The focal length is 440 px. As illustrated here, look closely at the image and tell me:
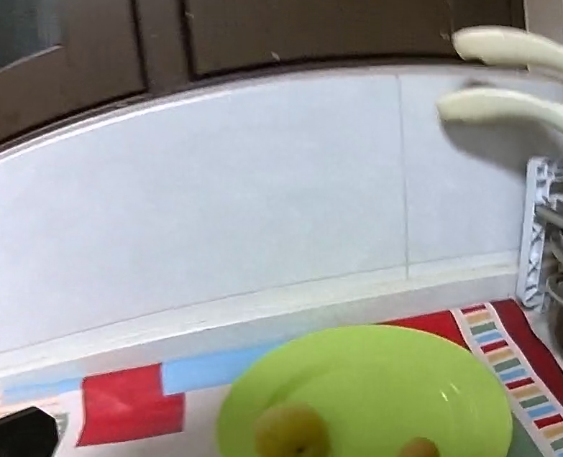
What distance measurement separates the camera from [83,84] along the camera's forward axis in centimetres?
39.7

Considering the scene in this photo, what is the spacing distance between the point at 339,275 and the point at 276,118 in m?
0.159

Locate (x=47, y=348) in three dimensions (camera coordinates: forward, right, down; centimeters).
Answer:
(40.0, -24.4, 10.7)

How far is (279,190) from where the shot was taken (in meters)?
0.388

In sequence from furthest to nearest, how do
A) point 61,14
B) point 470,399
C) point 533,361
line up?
1. point 61,14
2. point 533,361
3. point 470,399

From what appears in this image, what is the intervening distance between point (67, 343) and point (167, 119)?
23.7cm

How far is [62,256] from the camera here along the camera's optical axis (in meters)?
0.379

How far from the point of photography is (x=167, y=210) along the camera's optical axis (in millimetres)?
381

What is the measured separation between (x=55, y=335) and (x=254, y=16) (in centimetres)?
36.4

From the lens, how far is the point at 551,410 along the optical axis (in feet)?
0.918

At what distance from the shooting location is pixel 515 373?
32.9cm

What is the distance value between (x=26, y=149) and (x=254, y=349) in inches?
11.23

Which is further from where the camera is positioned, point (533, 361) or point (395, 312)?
point (395, 312)

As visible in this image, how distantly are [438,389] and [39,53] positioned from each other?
492 mm

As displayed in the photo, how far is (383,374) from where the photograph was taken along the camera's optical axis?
1.147 ft

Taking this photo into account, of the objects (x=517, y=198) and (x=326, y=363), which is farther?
(x=517, y=198)

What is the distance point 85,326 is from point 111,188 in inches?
5.54

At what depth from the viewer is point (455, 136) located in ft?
1.271

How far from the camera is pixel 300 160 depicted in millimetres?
382

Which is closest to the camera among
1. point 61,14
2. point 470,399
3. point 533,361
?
point 470,399

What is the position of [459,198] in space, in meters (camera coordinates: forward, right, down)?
(0.408, 0.169, -0.035)

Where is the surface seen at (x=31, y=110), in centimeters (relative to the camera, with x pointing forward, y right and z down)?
(39.6, -25.4, -13.8)

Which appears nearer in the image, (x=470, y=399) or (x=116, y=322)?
(x=470, y=399)
